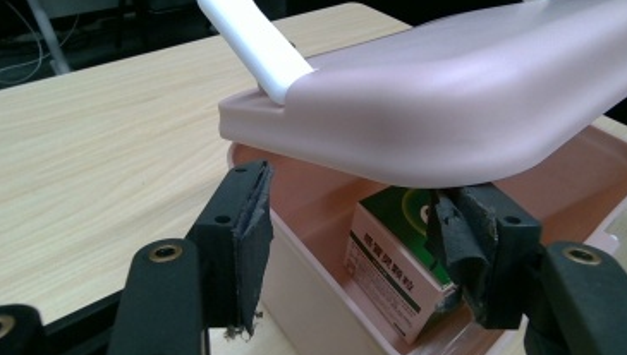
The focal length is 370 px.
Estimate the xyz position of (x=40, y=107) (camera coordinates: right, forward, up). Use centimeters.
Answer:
(-30.9, 42.0, 8.0)

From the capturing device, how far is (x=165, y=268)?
65mm

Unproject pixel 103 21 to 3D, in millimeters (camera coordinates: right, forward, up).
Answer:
(-1010, 1777, 755)

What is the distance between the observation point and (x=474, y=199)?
0.081 metres

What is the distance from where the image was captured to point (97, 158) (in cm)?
36.7

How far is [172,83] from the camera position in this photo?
473mm

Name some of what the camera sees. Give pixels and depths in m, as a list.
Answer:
- box wall (316,282): 0.157 m
- carton (394,256): 0.227 m
- lid (471,95): 0.079 m

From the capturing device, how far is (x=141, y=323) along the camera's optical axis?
0.174 ft

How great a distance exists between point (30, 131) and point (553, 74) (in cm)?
46.7

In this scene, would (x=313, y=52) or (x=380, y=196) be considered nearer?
(x=380, y=196)

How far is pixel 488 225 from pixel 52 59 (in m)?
2.037

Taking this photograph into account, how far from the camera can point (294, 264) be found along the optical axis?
172 mm

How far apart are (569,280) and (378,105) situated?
0.050m

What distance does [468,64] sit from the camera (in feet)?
0.269

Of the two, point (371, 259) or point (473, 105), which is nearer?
point (473, 105)

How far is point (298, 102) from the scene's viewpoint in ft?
0.377

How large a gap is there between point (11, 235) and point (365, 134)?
0.332 metres

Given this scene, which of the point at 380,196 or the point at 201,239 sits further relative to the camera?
the point at 380,196
